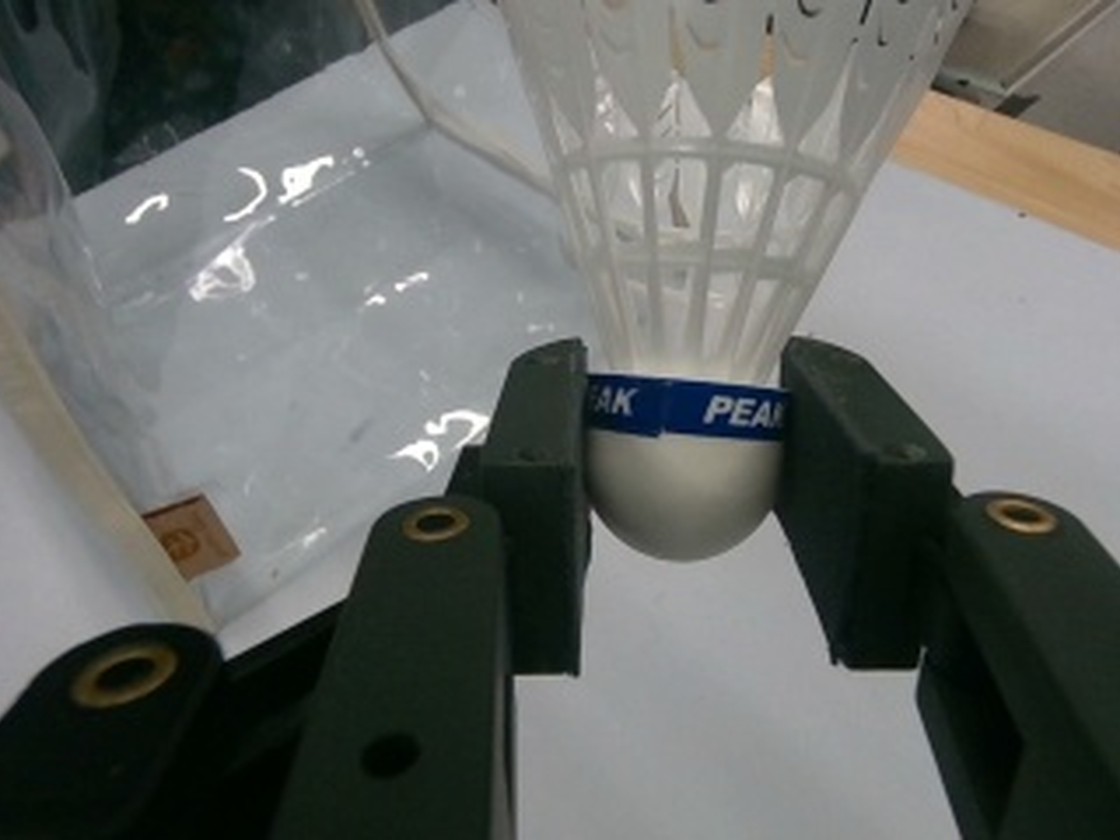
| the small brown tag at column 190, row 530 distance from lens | 22.8 centimeters. |
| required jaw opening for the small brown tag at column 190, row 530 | 1.7 centimeters. |
